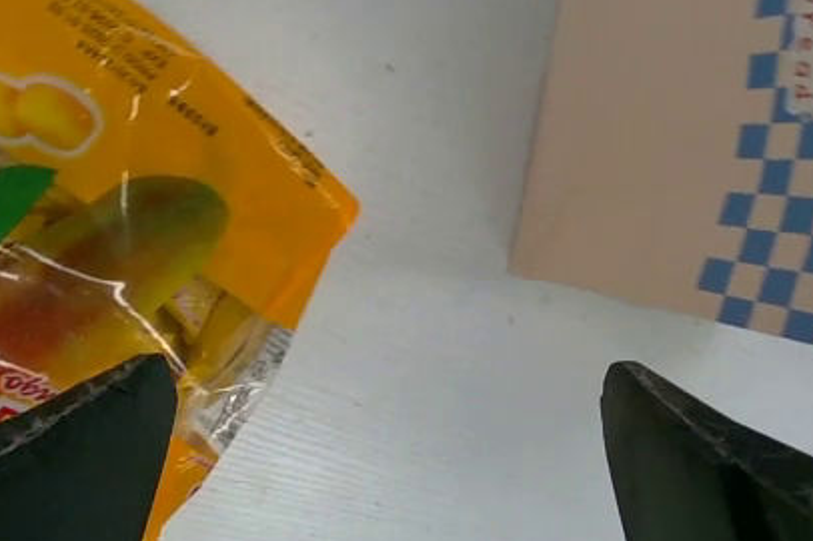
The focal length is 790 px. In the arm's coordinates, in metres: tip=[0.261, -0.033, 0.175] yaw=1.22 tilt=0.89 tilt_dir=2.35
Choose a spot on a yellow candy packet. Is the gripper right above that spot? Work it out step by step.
Yellow candy packet: pixel (41, 199)
Spot straight below the gripper: (231, 308)
Error right in the picture ≈ -0.053 m
Error up in the picture ≈ 0.034 m
Picture right, in the arm's axes = (cos(yaw), sin(yaw)) = (cos(1.22), sin(1.22)) = (0.344, 0.939)
Picture up, in the arm's axes = (-sin(yaw), cos(yaw)) = (-0.939, 0.344)
Move = error right × picture right + error up × picture up = -0.053 × (0.344, 0.939) + 0.034 × (-0.939, 0.344) = (-0.050, -0.038) m
New position = tip + move = (0.261, -0.033) + (-0.050, -0.038) = (0.211, -0.071) m
Length of the move = √((-0.050)² + (-0.038)²) = 0.063 m
Lined up (within 0.02 m)? 0.063 ≥ 0.02, so no
